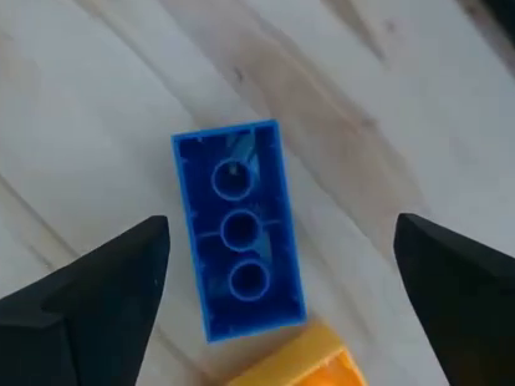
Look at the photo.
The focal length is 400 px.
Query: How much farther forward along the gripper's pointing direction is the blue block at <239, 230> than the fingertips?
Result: 1.1 cm.
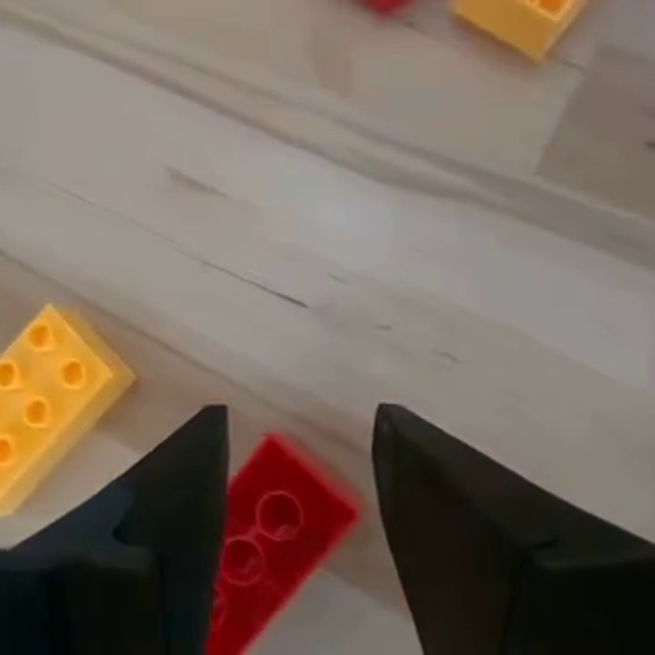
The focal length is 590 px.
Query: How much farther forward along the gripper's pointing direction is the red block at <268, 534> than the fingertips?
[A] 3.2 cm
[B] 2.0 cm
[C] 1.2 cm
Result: [A]
